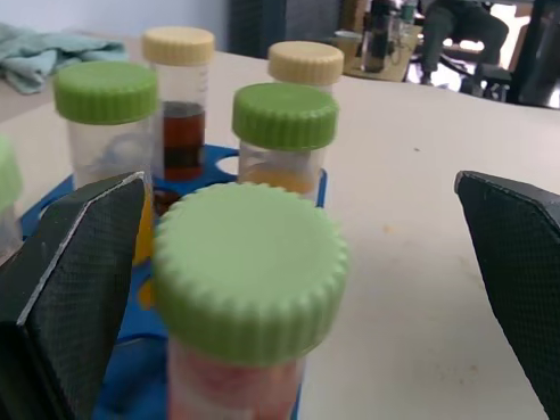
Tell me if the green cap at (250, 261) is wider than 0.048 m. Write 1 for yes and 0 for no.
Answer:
0
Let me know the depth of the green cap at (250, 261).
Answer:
7.3 cm
